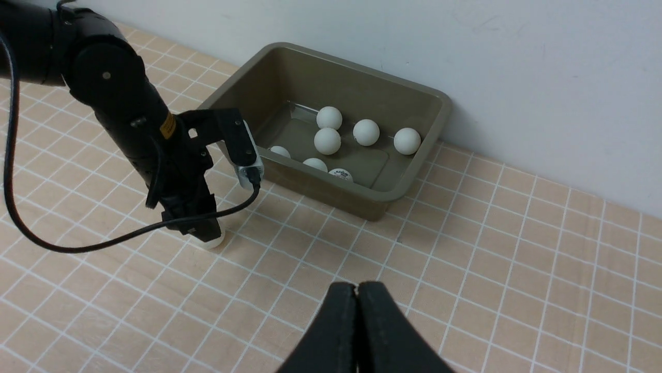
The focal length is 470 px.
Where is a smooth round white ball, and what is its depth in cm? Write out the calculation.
Pixel: (327, 136)
Endpoints: (314, 141), (341, 141)
Size in the image = 341 − 314 = 27 px
Real size ≈ 4.0 cm
Distance from the camera = focal length × real size / size in the image = 470 × 4.0 / 27 = 69.6 cm
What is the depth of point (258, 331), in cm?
53.0
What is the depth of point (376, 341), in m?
0.09
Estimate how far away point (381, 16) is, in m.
0.64
